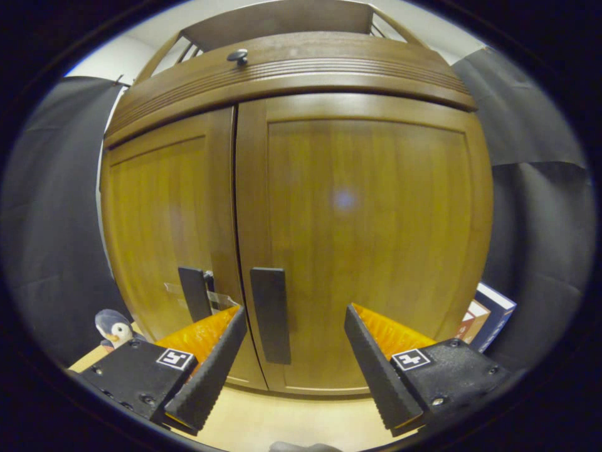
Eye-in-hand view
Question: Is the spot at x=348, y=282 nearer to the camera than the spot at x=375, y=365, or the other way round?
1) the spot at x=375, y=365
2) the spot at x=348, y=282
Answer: 1

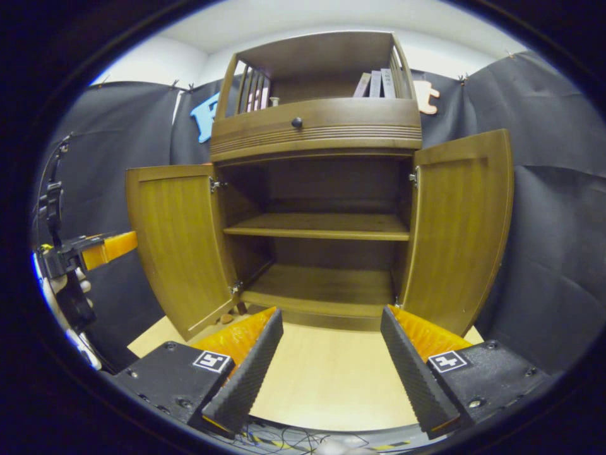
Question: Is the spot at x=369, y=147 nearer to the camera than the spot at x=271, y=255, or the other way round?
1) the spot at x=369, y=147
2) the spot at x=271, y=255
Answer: 1

